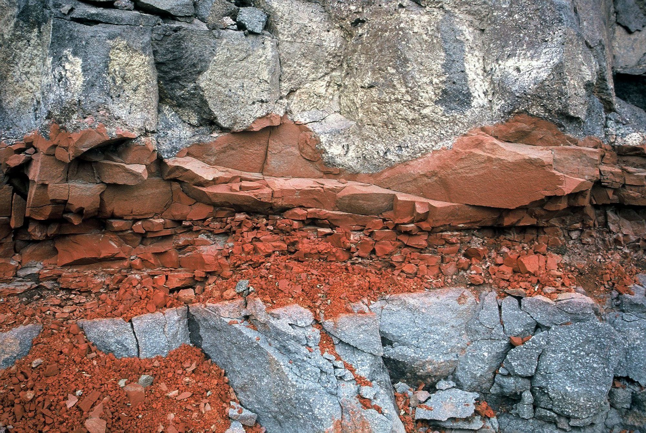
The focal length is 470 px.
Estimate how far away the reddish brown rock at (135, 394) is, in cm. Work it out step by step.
Edge pixels: (131, 383), (140, 402)
True size ~ 19.4 cm
Size in pixels = sqrt((140 - 131)**2 + (402 - 383)**2) = 21 px
Distance from the camera = focal length * true size / size in pixels = 470 * 19.4 / 21 = 434.2 cm
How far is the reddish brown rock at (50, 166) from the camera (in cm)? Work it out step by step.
Edge pixels: (27, 168), (68, 168)
True size ~ 36.3 cm
Size in pixels = 68 - 27 = 41 px
Distance from the camera = focal length * true size / size in pixels = 470 * 36.3 / 41 = 416.1 cm
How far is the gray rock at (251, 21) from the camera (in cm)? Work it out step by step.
Edge pixels: (237, 15), (265, 24)
True size ~ 29.7 cm
Size in pixels = sqrt((265 - 237)**2 + (24 - 15)**2) = 29 px
Distance from the camera = focal length * true size / size in pixels = 470 * 29.7 / 29 = 481.3 cm
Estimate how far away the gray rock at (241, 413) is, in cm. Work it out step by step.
Edge pixels: (229, 408), (255, 421)
True size ~ 26.8 cm
Size in pixels = sqrt((255 - 229)**2 + (421 - 408)**2) = 29 px
Distance from the camera = focal length * true size / size in pixels = 470 * 26.8 / 29 = 434.3 cm
